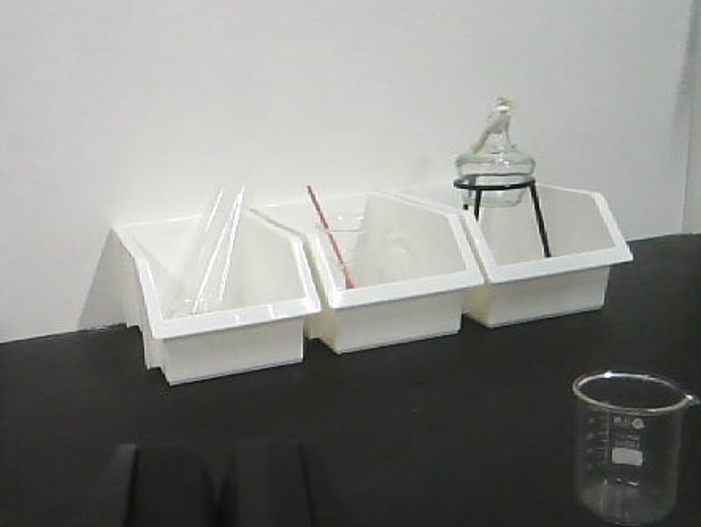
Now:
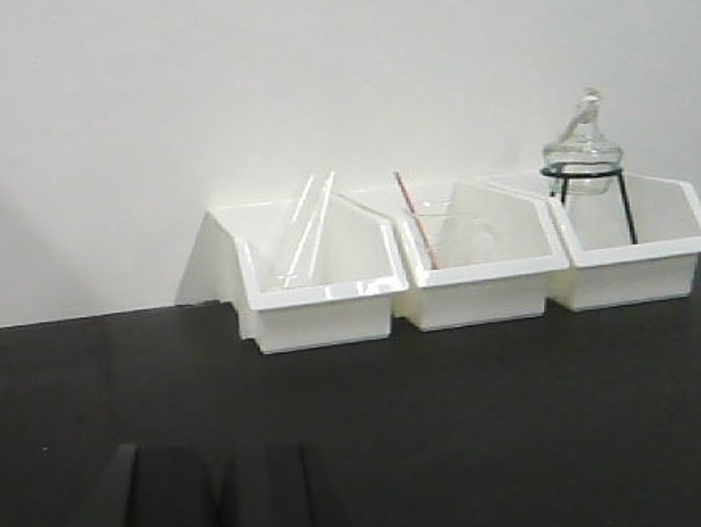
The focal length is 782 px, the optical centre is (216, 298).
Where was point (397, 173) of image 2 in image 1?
[309, 187]
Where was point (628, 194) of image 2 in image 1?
[541, 206]
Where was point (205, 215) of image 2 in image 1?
[109, 233]
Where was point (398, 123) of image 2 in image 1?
[309, 134]
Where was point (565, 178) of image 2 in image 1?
[478, 190]
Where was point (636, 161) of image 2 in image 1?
[546, 171]
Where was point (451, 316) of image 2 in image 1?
[366, 337]
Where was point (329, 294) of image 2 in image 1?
[238, 319]
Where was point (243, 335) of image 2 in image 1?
[148, 364]
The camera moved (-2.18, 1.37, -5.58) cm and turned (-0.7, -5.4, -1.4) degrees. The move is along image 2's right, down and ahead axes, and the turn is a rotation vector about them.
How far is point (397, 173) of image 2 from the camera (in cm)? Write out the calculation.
Match in image 1: (309, 187)
Lens distortion: small
With the camera's turn undone = (309, 187) rotated by (0.7, 5.4, 1.4) degrees = (388, 179)
Parallax in x = 388 - 397 = -9 px, too small to triangulate
Depth ~ 93.6 cm
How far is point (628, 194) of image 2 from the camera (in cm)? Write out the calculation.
Match in image 1: (541, 206)
Lens distortion: small
With the camera's turn undone = (541, 206) rotated by (0.7, 5.4, 1.4) degrees = (634, 201)
Parallax in y = 201 - 194 = 7 px, too small to triangulate
Depth ~ 86.7 cm
